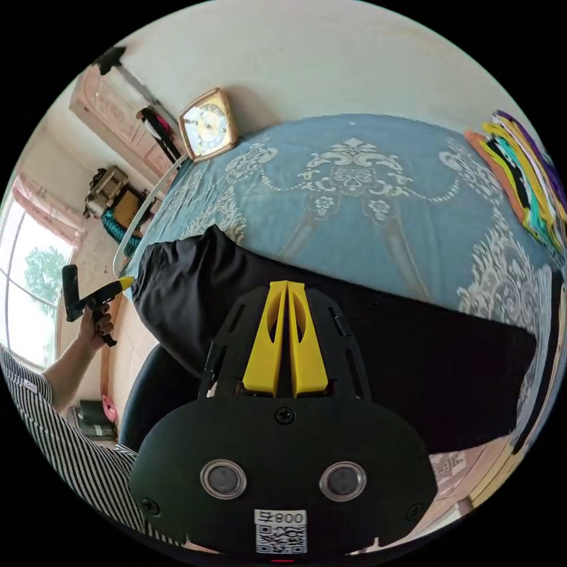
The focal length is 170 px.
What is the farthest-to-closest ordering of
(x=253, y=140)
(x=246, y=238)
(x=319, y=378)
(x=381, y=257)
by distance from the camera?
(x=253, y=140), (x=246, y=238), (x=381, y=257), (x=319, y=378)

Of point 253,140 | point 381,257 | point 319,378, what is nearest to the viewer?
point 319,378

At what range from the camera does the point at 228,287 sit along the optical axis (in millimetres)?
267

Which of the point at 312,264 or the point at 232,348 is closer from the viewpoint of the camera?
the point at 232,348

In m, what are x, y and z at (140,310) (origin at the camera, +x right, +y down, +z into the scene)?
(-0.365, 0.057, 0.318)

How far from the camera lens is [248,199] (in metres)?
0.353

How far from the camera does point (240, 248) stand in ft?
0.955

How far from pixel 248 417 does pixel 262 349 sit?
0.105 ft

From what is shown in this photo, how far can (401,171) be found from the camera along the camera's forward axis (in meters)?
0.240

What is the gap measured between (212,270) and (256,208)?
16.3 cm

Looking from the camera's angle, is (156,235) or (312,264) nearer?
(312,264)

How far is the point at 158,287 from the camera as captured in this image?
1.115 feet

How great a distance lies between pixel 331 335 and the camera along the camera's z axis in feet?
0.257

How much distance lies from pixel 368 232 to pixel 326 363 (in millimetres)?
225

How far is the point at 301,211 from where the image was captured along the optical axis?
28.3 cm

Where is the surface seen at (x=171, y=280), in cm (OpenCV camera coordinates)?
(-26.3, -1.5, 32.9)

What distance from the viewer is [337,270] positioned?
22.4 cm

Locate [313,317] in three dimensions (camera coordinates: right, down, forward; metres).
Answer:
(0.015, 0.016, 0.089)

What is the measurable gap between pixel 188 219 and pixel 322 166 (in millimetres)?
409

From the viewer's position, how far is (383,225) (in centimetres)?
22.1

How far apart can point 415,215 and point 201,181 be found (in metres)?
0.683

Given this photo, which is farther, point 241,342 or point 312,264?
point 312,264

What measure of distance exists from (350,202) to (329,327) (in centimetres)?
25.5
